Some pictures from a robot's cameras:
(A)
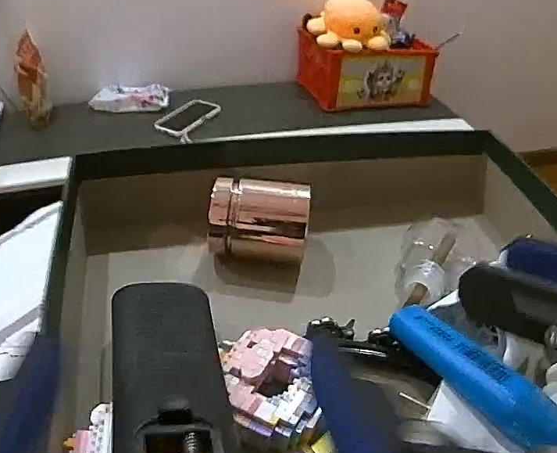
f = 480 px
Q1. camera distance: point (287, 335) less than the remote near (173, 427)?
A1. no

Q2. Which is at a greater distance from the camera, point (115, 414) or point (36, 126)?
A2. point (36, 126)

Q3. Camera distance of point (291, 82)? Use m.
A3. 1.281 m

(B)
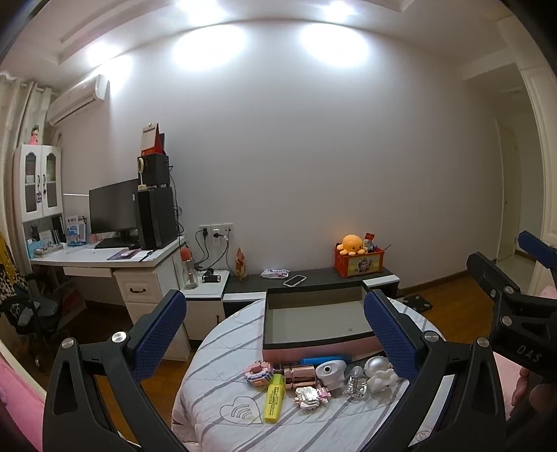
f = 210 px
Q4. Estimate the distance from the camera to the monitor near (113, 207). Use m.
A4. 1.224 m

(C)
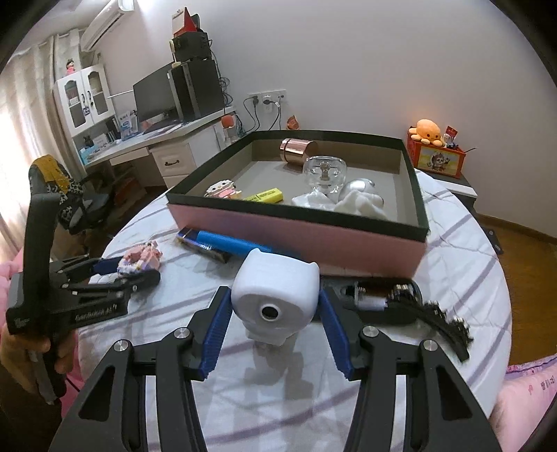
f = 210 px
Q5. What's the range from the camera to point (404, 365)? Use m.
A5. 0.060 m

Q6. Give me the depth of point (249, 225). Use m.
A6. 0.197 m

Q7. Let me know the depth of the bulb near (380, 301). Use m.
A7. 0.141 m

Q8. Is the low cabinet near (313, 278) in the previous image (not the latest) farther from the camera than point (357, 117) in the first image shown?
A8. yes

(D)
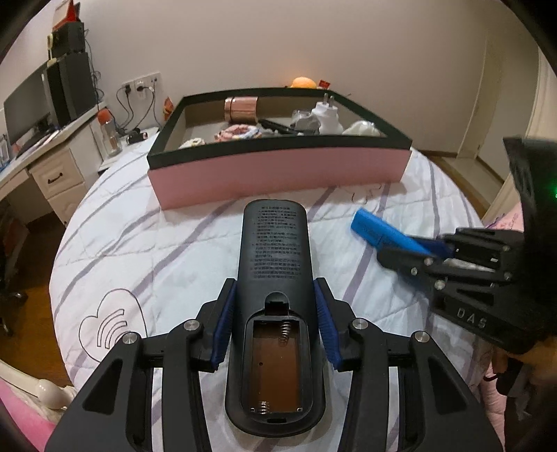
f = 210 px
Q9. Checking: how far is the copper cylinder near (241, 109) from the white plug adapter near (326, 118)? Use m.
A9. 0.135 m

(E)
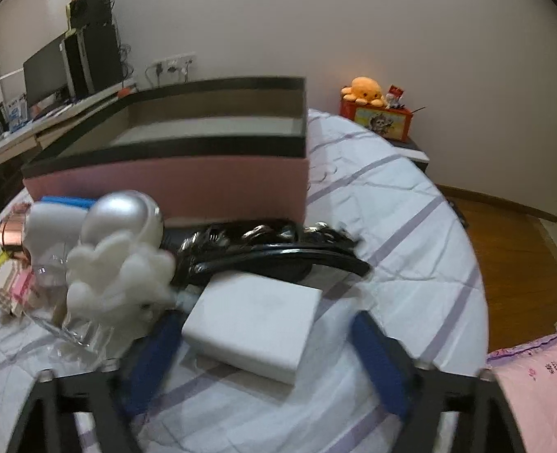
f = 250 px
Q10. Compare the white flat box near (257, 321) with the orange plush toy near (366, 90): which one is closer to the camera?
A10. the white flat box

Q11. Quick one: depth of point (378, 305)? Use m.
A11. 0.114 m

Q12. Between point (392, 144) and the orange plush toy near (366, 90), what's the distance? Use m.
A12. 0.264 m

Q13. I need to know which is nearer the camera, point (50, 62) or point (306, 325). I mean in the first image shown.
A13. point (306, 325)

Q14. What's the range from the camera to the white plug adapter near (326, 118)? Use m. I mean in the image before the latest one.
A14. 0.243 m

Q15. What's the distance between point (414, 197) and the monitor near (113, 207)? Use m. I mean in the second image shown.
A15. 2.347 m

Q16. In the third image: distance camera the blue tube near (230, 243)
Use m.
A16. 0.188 m

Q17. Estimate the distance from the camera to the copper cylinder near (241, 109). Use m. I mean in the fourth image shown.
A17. 0.294 m

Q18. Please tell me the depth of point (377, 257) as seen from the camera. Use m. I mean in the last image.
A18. 0.138 m

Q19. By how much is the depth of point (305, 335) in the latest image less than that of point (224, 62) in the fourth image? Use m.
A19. 0.832 m

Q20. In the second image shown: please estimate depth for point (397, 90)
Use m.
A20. 1.326 m

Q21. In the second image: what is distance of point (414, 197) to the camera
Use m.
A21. 1.511 m

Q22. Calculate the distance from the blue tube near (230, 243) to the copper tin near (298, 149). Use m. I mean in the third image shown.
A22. 0.202 m

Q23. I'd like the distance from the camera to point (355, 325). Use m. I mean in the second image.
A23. 0.443 m

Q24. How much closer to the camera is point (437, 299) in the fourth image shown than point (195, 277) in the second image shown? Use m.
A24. 1.170 m

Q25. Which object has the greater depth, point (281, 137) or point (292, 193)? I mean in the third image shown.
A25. point (281, 137)

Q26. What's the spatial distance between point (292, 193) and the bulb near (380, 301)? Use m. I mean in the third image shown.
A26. 0.185 m

